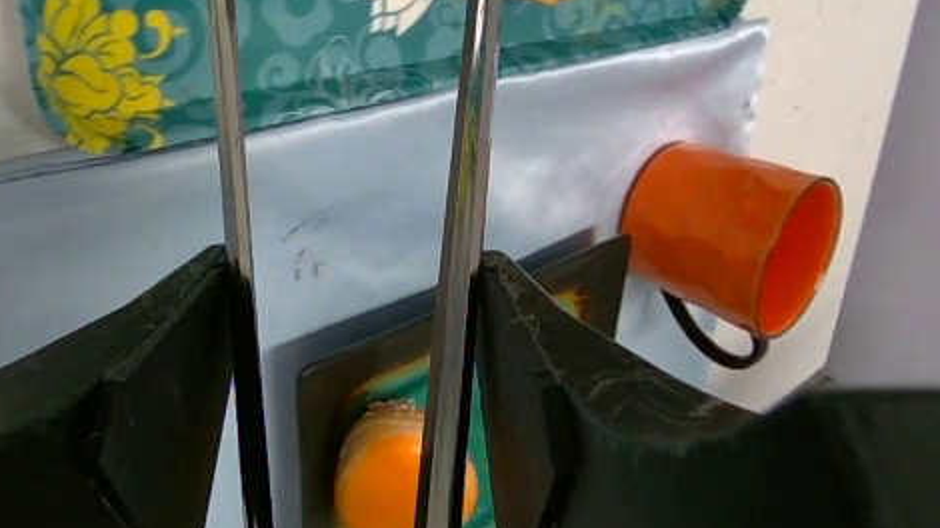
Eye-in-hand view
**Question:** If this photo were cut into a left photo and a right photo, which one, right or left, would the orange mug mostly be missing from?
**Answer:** Left.

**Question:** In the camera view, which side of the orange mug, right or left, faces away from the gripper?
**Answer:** Right.

